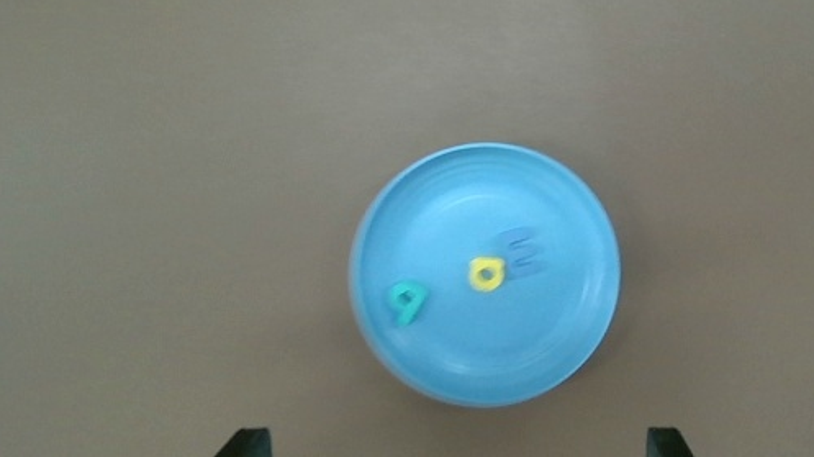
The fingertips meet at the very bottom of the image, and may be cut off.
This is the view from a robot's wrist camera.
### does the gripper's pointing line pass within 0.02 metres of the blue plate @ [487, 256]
Yes.

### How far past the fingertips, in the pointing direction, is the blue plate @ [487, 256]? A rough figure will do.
Approximately 32 centimetres.

